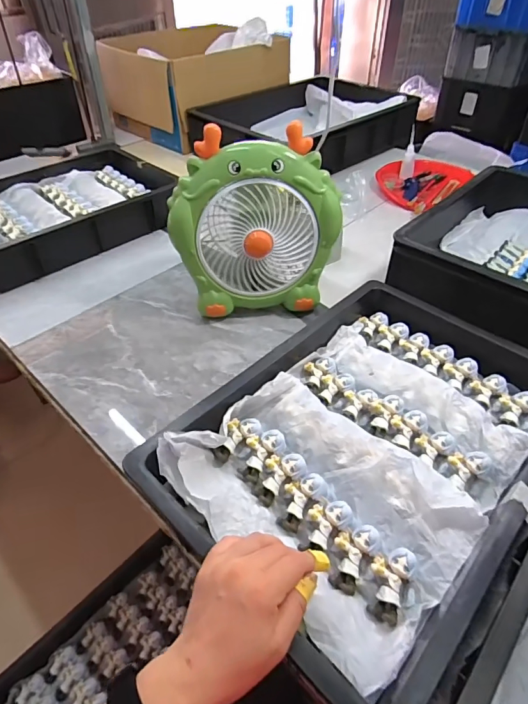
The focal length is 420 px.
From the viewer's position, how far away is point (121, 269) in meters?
0.832

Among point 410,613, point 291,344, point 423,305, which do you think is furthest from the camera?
point 423,305

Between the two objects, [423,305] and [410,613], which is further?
[423,305]

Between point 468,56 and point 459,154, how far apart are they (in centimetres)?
75.0

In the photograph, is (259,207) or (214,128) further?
(259,207)

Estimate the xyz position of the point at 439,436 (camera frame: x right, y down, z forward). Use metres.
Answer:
(0.200, 0.096, 0.482)

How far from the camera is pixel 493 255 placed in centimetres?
76.6

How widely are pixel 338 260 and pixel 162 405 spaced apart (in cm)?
46.5

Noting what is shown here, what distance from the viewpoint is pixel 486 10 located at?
174.9cm

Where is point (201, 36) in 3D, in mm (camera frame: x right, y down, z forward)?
(-232, -1161, 1556)

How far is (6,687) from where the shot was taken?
2.669 ft

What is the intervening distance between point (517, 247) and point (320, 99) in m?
0.852

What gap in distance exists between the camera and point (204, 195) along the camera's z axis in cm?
59.2

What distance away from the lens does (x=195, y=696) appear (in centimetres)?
27.4

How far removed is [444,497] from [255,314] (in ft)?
1.391

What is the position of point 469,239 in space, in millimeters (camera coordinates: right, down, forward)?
(394, -216, 811)

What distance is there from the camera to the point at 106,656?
2.876 ft

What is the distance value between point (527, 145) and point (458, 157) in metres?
0.490

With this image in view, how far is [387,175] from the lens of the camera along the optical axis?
105.0cm

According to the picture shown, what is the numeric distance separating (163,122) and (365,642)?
1.395 m

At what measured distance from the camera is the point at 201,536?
1.206 feet

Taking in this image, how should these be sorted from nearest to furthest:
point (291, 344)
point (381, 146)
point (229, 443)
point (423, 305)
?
point (229, 443) → point (291, 344) → point (423, 305) → point (381, 146)
